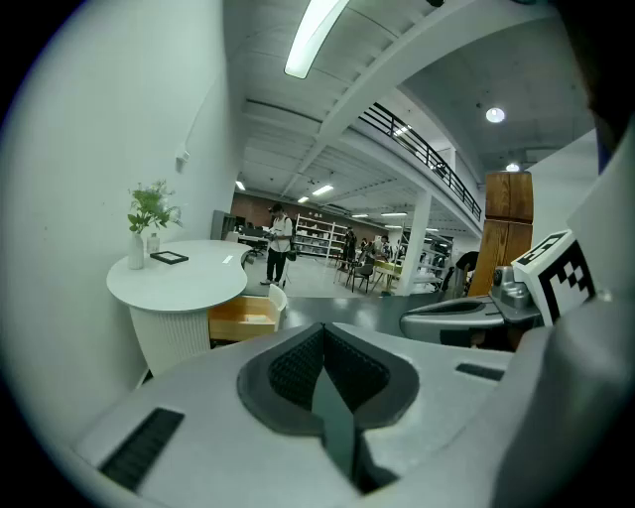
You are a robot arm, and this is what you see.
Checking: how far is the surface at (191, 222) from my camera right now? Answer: 1050 mm
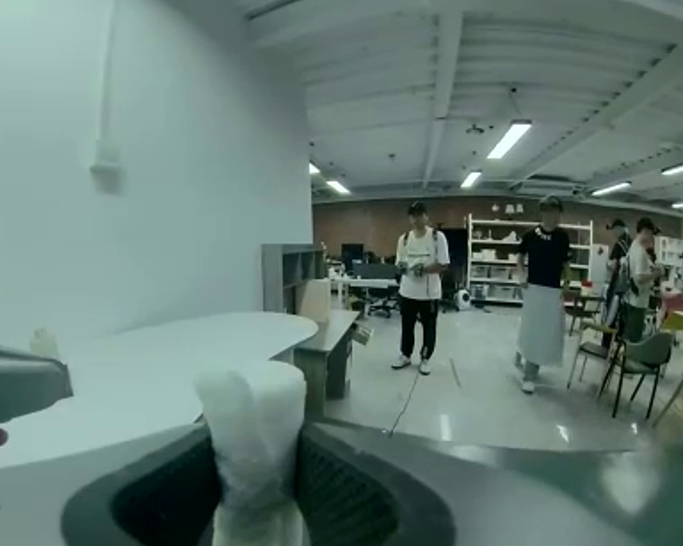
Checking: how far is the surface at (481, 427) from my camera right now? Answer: 1768 mm
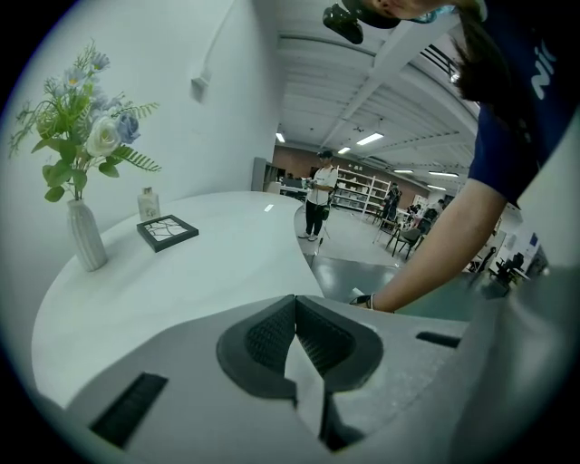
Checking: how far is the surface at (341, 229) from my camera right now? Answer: 3338 mm
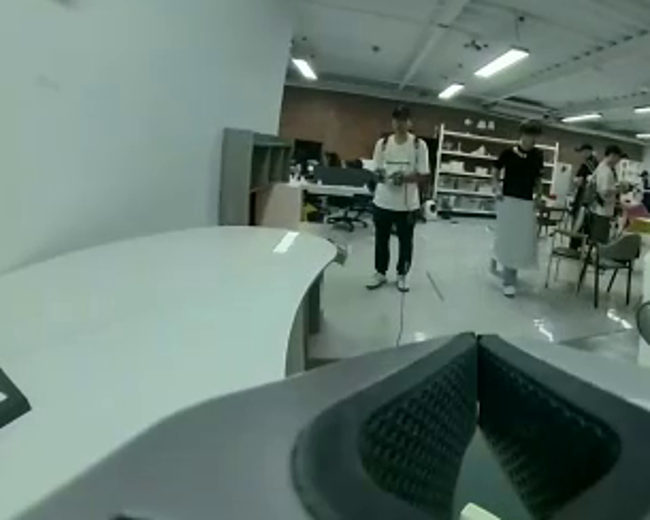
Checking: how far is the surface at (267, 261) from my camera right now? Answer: 753 mm
